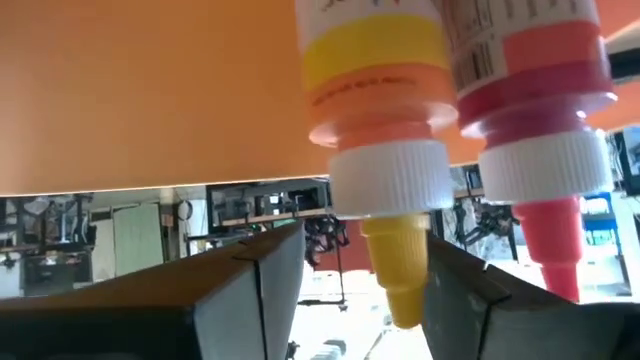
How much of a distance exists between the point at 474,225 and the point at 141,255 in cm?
406.1

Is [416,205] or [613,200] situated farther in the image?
[613,200]

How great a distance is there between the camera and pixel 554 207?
0.260ft

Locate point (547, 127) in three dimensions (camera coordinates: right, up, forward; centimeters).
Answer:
(5.3, 1.3, 7.7)

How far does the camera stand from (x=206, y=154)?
11.7cm

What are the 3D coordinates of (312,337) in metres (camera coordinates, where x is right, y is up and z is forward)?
(-0.134, -1.529, 3.166)

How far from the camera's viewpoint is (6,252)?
131.68 inches

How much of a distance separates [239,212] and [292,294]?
3.715 m

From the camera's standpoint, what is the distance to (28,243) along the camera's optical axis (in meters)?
3.492

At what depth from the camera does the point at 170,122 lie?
0.112m

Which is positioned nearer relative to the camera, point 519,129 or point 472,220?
point 519,129

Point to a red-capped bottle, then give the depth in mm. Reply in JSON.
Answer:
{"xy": [530, 70], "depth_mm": 76}

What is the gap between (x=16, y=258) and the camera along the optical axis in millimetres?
3396

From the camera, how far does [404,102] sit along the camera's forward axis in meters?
0.071

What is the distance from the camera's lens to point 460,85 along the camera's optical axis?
8.9 centimetres

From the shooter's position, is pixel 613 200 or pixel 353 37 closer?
pixel 353 37

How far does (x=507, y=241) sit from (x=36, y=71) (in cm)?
362.2

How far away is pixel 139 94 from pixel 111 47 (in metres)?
0.016
